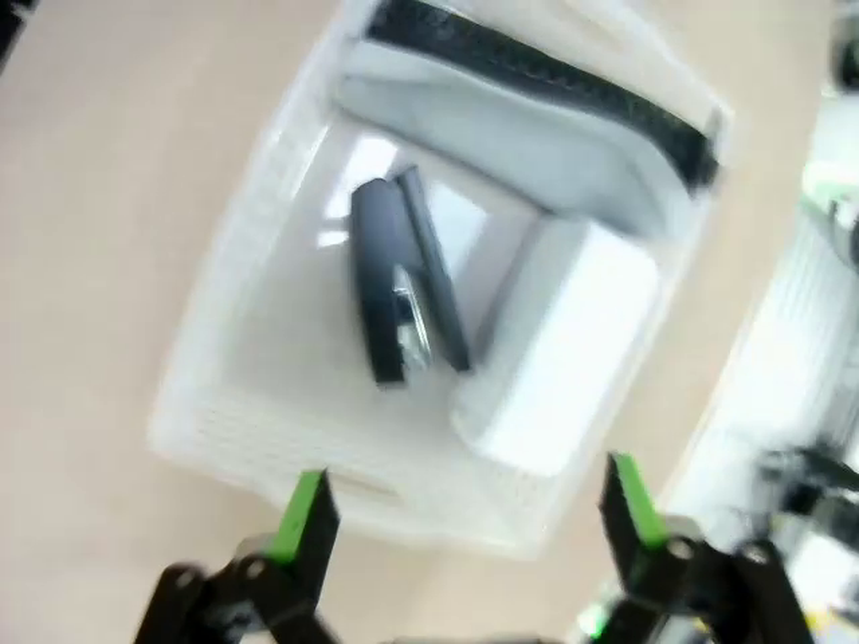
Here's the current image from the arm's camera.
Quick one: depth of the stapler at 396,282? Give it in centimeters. 25.0 cm
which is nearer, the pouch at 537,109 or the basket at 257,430 the pouch
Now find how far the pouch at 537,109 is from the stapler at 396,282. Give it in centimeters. 11.2 cm
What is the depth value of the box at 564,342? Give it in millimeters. 230 mm
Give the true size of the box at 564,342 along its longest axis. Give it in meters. 0.129 m
